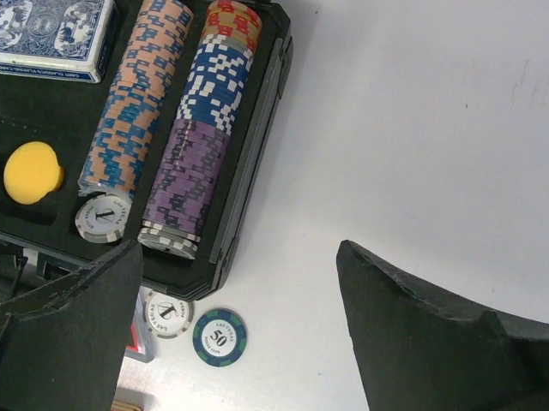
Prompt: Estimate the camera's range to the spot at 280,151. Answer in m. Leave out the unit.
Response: 0.289

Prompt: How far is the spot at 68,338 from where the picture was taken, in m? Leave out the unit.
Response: 0.080

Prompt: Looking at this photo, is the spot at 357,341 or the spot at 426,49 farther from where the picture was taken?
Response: spot at 426,49

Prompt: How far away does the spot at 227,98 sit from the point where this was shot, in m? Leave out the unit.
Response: 0.233

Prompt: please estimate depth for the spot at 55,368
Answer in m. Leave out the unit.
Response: 0.075

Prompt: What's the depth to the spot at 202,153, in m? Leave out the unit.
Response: 0.225

